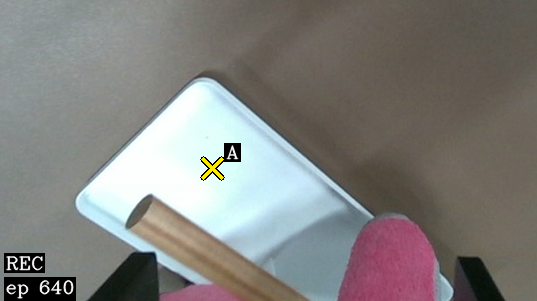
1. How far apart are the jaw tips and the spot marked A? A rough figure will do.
approximately 142 millimeters
